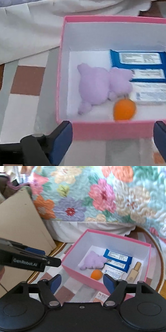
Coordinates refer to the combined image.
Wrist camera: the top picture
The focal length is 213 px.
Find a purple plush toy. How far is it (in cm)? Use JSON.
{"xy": [97, 87], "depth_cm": 37.6}
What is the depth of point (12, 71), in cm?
41.7
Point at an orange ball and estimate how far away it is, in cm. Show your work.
Pixel: (123, 110)
Edge pixels: (113, 109), (136, 109)
Apparent size = 136 − 113 = 23 px
Real size ≈ 4.1 cm
Distance from the camera = focal length × real size ÷ apparent size = 213 × 4.1 ÷ 23 = 38.0 cm
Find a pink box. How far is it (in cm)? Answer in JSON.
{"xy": [80, 128], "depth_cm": 28.9}
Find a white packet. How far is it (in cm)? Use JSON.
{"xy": [151, 95], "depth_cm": 39.7}
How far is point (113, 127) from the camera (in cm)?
29.3
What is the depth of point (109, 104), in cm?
39.9
